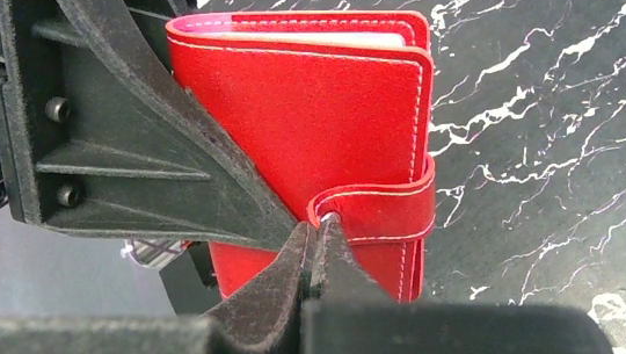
the point at (501,26) range from camera (centimetres) ... 49
the point at (442,267) range from camera (centimetres) ... 43
the point at (95,153) range from camera (centimetres) ... 15
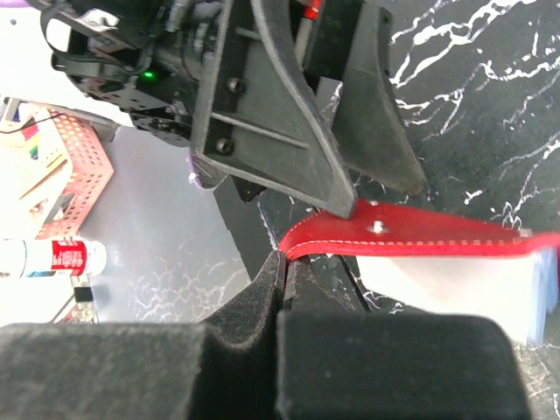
the point at (457,117) range from camera (centimetres) ... 32
the point at (438,122) range from camera (centimetres) ... 33
the point at (407,76) range from camera (centimetres) ... 35
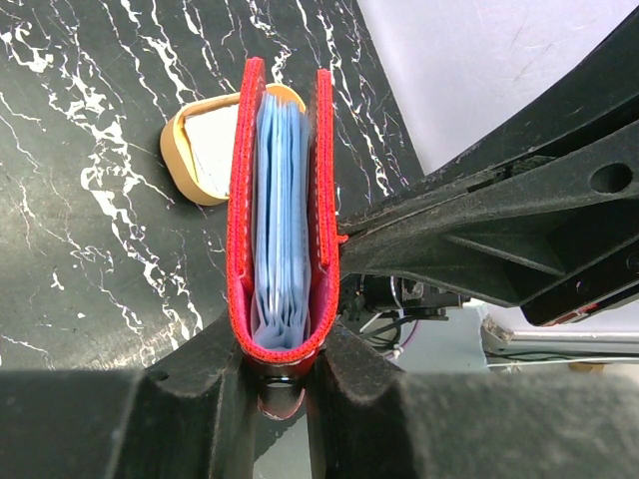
the point at (376,47) range from camera (centimetres) ... 74
the point at (65,364) range from camera (centimetres) ... 34
the point at (460,413) range from camera (centimetres) ... 3
